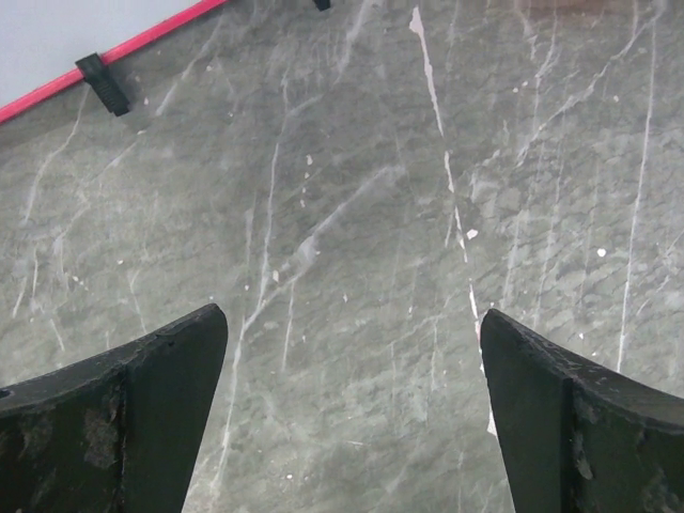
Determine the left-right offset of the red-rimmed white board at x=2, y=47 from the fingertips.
Centering the tool tip on the red-rimmed white board at x=2, y=47 calls for a sideways translation of 193 mm left.

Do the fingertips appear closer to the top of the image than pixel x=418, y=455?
Yes.

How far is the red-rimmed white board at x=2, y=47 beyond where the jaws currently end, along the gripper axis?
The approach-axis offset between the TCP and the red-rimmed white board at x=2, y=47 is 160 mm.

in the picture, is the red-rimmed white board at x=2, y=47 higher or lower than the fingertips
In the picture, the red-rimmed white board at x=2, y=47 appears higher than the fingertips.

